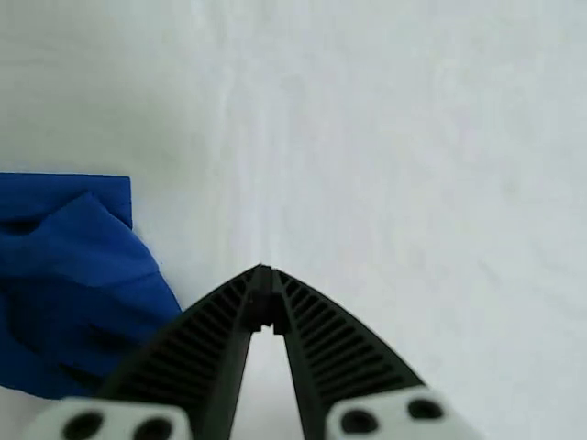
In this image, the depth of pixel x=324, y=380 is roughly 3.3 inches.
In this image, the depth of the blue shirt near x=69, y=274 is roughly 6.8 inches.
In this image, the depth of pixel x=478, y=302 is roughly 7.5 inches.
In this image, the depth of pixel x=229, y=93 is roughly 6.9 inches.
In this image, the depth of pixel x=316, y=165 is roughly 7.1 inches.
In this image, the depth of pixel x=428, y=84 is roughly 6.7 inches.
